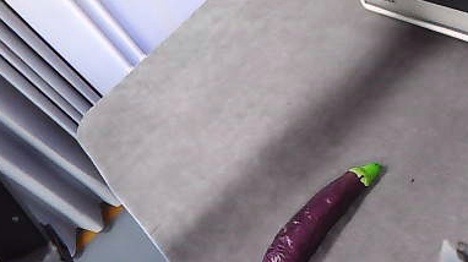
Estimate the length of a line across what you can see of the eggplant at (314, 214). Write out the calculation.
Actual span ≈ 3.8 cm
Opposite edges: (303, 205), (331, 229)
Span in the image = √((331 − 303)² + (229 − 205)²) = 37 px
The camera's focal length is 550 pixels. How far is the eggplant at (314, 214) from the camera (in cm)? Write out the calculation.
Distance = focal length × actual span / span in the image = 550 × 3.8 / 37 = 56.5 cm
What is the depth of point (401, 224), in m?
0.555
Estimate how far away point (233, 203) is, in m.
0.672
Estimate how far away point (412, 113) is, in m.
0.626
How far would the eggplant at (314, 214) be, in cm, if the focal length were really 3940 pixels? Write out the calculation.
Distance = focal length × actual span / span in the image = 3940 × 3.8 / 37 = 404.6 cm
